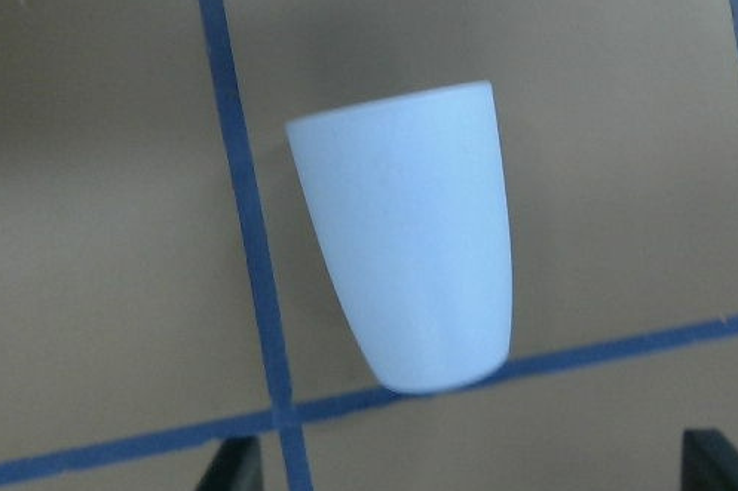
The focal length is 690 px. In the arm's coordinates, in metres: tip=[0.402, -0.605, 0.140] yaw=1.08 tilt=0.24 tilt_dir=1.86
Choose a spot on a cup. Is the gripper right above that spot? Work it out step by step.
Cup: at (401, 172)
Where the gripper would land: (406, 372)
Offset right in the image ≈ -0.005 m
Offset up in the image ≈ 0.072 m
Image right, in the arm's axes = (cos(yaw), sin(yaw)) = (cos(1.08), sin(1.08)) = (0.471, 0.882)
Image up, in the arm's axes = (-sin(yaw), cos(yaw)) = (-0.882, 0.471)
Move = offset right · image right + offset up · image up = -0.005 · (0.471, 0.882) + 0.072 · (-0.882, 0.471) = (-0.066, 0.030) m
Goal = tip + move = (0.402, -0.605) + (-0.066, 0.030) = (0.336, -0.575) m
Length of the move = √((-0.066)² + 0.030²) = 0.072 m
Lined up (within 0.02 m)? 0.072 ≥ 0.02, so no
